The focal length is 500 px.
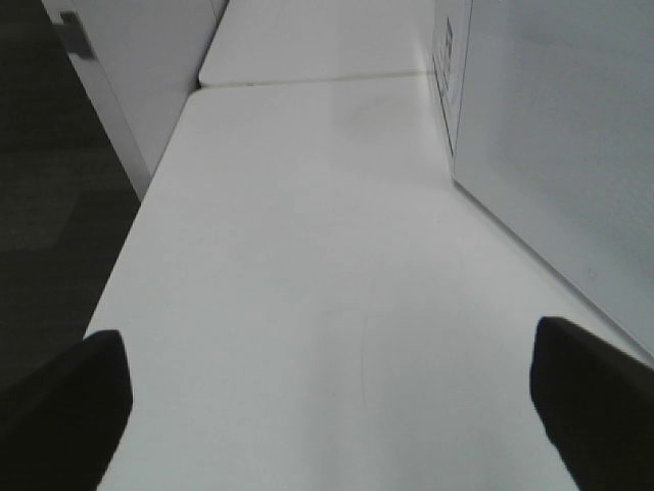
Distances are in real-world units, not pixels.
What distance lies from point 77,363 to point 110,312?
1.323 feet

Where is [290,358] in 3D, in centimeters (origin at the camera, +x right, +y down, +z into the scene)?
(-2.8, 11.2, 41.7)

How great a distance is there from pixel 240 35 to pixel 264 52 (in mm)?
78

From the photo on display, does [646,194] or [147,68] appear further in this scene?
[147,68]

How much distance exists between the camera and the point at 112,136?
56.7 centimetres

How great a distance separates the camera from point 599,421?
0.311ft

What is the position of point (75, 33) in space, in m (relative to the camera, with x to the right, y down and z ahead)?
(-0.234, -0.178, 0.477)

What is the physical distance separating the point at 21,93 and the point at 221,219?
2.238 m

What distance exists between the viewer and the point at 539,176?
416 mm

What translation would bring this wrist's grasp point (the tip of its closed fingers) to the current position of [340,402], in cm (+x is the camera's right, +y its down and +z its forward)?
(1.2, 10.5, 26.6)

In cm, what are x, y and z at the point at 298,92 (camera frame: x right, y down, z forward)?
(-3.7, -18.4, 71.1)

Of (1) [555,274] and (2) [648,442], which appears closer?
(2) [648,442]

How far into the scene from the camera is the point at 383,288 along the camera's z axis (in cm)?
45.8

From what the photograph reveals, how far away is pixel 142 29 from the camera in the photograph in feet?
1.949

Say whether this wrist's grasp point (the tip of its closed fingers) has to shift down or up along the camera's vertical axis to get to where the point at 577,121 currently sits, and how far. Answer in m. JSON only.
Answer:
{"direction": "up", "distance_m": 0.104}

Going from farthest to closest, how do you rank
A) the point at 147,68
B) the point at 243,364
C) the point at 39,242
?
the point at 39,242 → the point at 147,68 → the point at 243,364

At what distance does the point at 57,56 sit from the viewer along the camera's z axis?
2521 mm

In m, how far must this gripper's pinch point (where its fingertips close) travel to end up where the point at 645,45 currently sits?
0.285

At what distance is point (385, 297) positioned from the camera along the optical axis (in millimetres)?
452

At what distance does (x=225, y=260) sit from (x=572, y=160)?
1.053ft

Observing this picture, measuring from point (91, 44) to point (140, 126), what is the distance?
11.2cm

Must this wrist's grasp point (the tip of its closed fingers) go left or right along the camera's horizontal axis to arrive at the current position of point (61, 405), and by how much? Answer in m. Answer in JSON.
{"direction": "left", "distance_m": 0.048}

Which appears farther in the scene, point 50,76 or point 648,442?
point 50,76

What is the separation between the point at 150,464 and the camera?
368 mm

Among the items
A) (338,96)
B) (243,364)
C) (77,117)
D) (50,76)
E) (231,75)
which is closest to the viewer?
(243,364)

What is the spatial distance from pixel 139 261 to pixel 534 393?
45.9 cm

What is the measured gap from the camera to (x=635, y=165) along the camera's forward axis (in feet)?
1.080
